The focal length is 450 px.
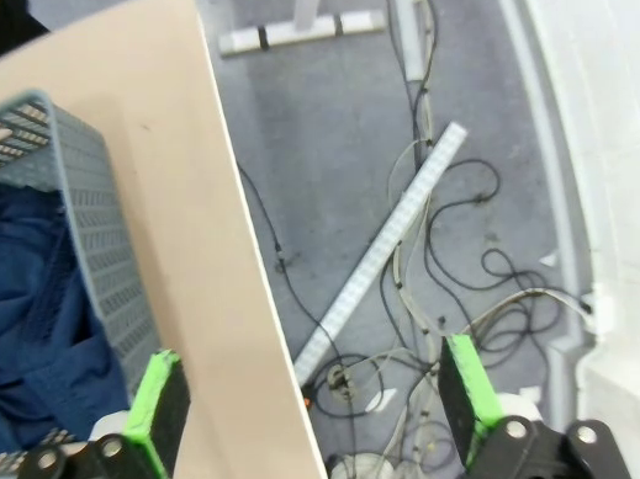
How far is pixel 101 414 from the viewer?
0.290m

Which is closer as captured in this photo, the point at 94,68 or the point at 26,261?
the point at 26,261

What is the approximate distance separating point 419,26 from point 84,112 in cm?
119.0

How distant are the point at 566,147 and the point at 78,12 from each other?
1666 millimetres

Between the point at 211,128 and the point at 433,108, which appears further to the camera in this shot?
the point at 433,108

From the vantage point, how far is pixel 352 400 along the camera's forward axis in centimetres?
136.7

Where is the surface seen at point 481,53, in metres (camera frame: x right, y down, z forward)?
(0.525, -0.614, 1.334)

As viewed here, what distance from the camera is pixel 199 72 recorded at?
41.1 cm

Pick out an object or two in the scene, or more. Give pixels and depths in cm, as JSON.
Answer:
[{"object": "grey basket", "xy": [79, 198], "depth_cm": 30.7}]

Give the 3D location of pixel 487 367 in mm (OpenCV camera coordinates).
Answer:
(561, 425, 1401)

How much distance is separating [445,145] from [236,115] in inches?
24.82

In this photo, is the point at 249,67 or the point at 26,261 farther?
the point at 249,67

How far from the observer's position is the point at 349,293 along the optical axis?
4.331ft

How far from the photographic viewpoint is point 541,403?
1430 mm

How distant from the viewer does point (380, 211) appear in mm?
1338

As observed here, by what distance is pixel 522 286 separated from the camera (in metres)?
1.392

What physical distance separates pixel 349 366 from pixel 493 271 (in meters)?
0.551

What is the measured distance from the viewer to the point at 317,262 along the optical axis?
1330mm
